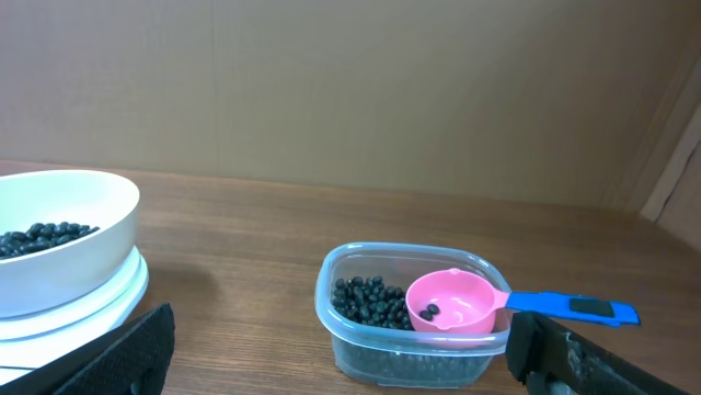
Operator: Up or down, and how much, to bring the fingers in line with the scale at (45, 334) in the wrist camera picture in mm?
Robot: 138 millimeters down
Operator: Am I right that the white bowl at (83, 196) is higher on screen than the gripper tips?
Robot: Yes
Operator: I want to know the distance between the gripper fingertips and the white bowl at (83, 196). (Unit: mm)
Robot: About 389 millimeters
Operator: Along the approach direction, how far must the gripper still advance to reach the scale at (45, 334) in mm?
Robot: About 130 millimeters
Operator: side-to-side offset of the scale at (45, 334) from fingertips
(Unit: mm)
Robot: 234 millimeters to the left
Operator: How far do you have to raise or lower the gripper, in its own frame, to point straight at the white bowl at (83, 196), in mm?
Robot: 81 millimeters down
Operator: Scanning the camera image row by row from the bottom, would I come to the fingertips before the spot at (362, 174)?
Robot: Yes
